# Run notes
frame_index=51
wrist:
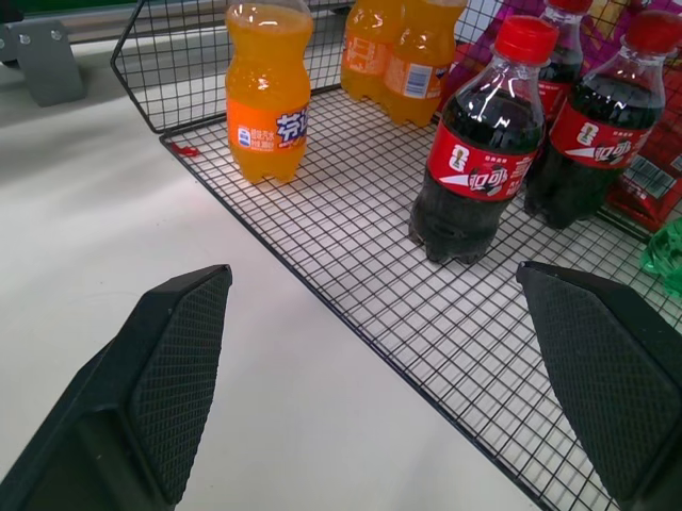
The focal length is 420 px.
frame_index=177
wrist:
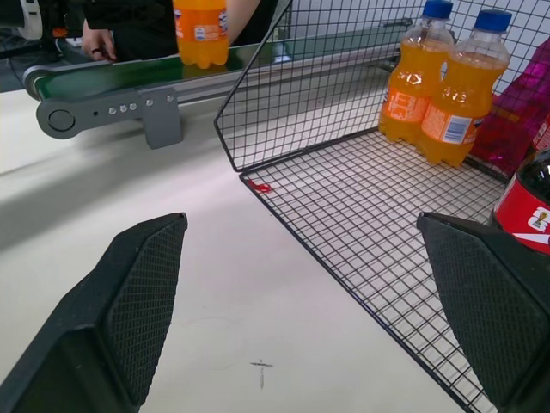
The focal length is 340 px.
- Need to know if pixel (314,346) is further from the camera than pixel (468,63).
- no
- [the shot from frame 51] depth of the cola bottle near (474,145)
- 0.238 m
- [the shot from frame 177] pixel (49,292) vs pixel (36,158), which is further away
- pixel (36,158)
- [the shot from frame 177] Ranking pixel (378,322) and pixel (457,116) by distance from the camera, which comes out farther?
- pixel (457,116)
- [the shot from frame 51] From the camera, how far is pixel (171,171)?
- 0.341 m
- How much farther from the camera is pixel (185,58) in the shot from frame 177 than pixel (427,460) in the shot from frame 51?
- 0.218 m
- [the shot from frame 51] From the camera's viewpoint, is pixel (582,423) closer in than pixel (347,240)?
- yes
